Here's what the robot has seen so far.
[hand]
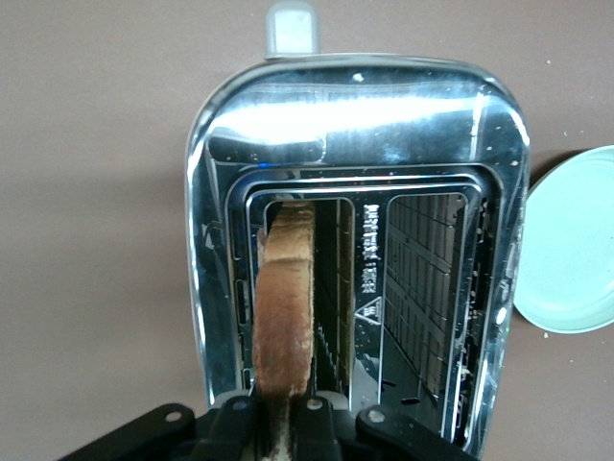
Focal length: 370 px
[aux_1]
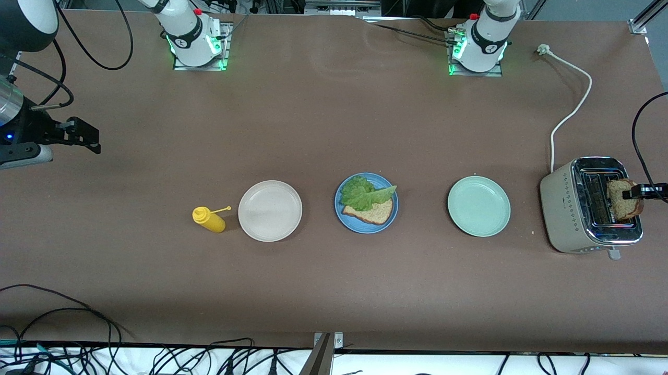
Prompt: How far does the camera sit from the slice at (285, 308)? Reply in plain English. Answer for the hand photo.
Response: Somewhere near 4.7 inches.

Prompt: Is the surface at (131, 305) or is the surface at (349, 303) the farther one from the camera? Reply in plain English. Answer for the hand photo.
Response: The more distant is the surface at (131, 305).

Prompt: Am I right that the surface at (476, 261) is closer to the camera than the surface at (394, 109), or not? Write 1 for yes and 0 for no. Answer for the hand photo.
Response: 0

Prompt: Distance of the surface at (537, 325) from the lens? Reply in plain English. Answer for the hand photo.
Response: Maybe 15.4 inches.

